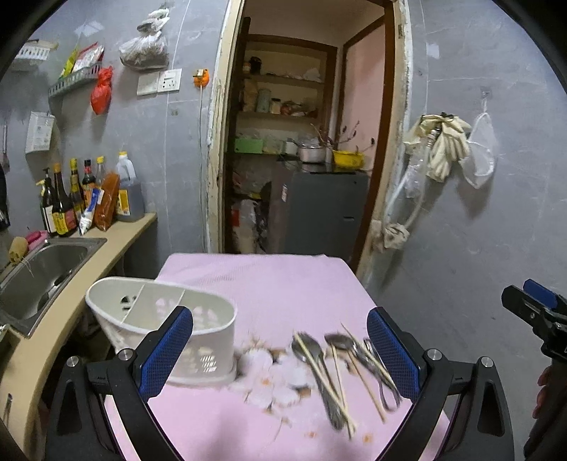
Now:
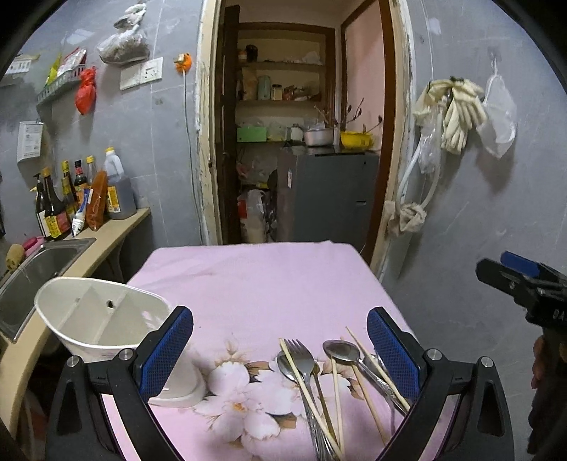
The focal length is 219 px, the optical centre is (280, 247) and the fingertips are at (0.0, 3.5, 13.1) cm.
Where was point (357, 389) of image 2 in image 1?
[352, 368]
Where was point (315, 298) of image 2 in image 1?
[315, 301]
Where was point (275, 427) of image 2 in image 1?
[296, 396]
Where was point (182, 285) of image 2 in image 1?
[204, 288]
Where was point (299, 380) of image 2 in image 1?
[312, 362]
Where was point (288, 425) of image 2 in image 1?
[305, 394]
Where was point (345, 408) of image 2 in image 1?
[345, 381]
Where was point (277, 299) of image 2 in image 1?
[285, 301]
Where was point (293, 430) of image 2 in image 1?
[309, 398]
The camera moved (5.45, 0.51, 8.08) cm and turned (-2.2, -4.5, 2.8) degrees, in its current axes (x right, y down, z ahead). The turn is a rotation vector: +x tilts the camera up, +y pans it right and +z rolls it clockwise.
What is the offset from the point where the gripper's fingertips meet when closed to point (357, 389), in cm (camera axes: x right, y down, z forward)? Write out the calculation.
Same point in image 1: (352, 368)
Lens distortion: too large to triangulate
Depth by eye ≈ 20.3 cm
Right of the camera ≈ 8.9 cm
Down from the camera ≈ 16.5 cm
Offset = (right, down, depth) − fingertips = (8.9, 16.5, 20.3) − (0.0, 3.5, 13.1) = (8.9, 13.0, 7.2) cm
Would closing now pinch that exact spot? no
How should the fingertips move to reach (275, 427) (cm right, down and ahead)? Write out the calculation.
Same point in image 1: (296, 396)
Lens distortion: too large to triangulate
Depth by eye ≈ 16.4 cm
Right of the camera ≈ -0.4 cm
Down from the camera ≈ 18.1 cm
Offset = (right, down, depth) − fingertips = (-0.4, 18.1, 16.4) − (0.0, 3.5, 13.1) = (-0.4, 14.6, 3.3) cm
Would closing now pinch that exact spot? no
